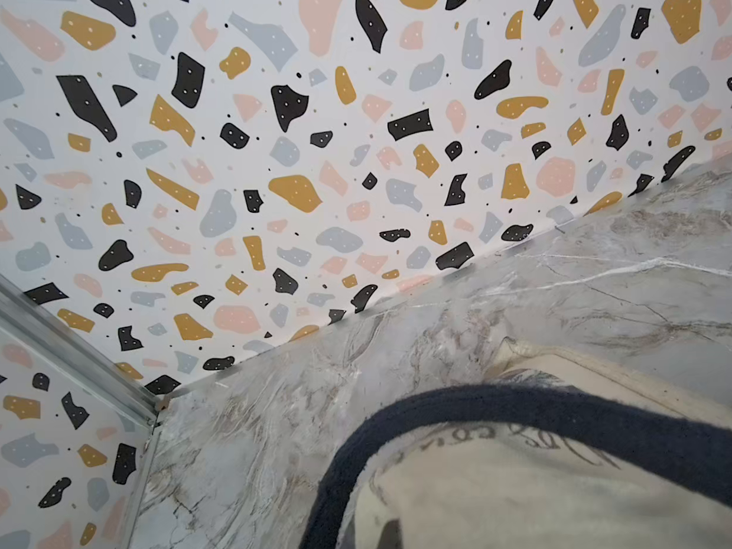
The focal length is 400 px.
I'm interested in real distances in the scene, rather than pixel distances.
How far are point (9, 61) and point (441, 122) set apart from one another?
414mm

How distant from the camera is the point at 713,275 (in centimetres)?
39.7

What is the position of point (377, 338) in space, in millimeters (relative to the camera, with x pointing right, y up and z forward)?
(19, -83, 538)

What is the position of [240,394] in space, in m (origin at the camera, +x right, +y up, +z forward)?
(-0.170, -0.159, 0.570)

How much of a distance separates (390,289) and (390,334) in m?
0.096

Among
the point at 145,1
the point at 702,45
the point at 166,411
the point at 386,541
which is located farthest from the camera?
the point at 166,411

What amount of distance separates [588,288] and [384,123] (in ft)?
1.009

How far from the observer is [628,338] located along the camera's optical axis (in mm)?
386

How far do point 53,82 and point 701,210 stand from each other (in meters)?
0.724

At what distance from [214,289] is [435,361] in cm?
31.6

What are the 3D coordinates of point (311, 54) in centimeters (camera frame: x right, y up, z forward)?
(-5.1, 21.0, 44.7)

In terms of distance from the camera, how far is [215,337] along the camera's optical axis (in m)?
0.617

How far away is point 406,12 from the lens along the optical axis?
0.435 m

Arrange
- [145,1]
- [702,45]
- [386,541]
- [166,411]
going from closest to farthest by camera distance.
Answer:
[386,541]
[145,1]
[702,45]
[166,411]

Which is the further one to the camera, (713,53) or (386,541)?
(713,53)

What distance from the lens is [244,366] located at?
62.2 cm

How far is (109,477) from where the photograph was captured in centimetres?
56.4

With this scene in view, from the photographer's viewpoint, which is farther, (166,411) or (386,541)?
(166,411)

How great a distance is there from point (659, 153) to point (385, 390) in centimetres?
49.9

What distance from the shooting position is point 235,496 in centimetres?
45.0

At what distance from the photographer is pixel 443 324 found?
50.8 centimetres

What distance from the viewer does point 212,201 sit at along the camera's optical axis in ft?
1.684

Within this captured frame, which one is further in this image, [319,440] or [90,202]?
[90,202]
